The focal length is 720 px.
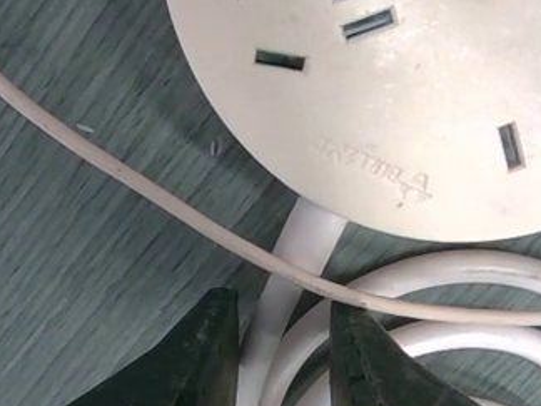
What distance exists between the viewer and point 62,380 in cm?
16.0

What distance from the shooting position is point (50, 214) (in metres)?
0.146

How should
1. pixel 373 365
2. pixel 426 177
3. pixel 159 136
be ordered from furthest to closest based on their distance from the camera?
pixel 159 136 > pixel 426 177 > pixel 373 365

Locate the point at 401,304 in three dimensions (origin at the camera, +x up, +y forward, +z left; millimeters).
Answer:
(-21, 145, -26)

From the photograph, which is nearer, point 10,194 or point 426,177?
point 426,177

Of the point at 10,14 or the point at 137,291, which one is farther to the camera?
the point at 137,291

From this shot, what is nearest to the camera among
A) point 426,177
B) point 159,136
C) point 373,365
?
point 373,365

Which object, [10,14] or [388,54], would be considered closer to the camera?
[388,54]

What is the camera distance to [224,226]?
14.9 cm

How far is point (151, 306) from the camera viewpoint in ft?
0.508

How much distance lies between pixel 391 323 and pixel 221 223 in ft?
0.144

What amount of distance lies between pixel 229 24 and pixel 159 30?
3.2cm

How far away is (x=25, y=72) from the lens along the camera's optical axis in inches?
5.34

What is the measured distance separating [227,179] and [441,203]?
4.6cm

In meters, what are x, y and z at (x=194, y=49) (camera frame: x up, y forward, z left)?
(0.023, 0.108, 0.011)

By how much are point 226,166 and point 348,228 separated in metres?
0.029

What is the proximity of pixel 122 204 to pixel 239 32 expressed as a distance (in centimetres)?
5.3

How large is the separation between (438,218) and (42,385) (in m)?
0.096

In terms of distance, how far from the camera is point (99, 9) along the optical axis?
0.132 metres

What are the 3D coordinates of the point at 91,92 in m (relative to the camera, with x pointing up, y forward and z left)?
(0.021, 0.138, 0.034)

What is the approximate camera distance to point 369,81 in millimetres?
111

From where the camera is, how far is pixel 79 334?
15.6 cm

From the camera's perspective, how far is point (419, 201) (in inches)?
4.67
